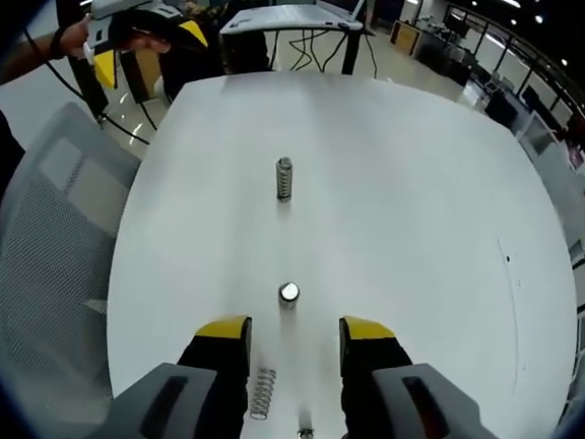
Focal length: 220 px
Say how much deeper pixel (418, 293) sits than the loose spring at (260, 392). Measure in mm. Roughly is fine. Pixel (418, 293) is 52 mm farther back.
is the camera less than 600 mm away from pixel (329, 173)
Write 1 for yes and 0 for no. 1
Which lies at a shorter distance from the camera: pixel (239, 207) or pixel (368, 90)? Pixel (239, 207) is the nearer one.
How far into the scene is pixel (136, 372), counting from the camera in mm? Roughly is fine. The depth is 137 mm.
How far from the camera would you say pixel (459, 226) is in mm? Roughly is fine. It's 241 mm away.
Compute the depth of pixel (108, 177) in camera coordinates. Measure in mm. Roughly is fine. 221 mm or so.
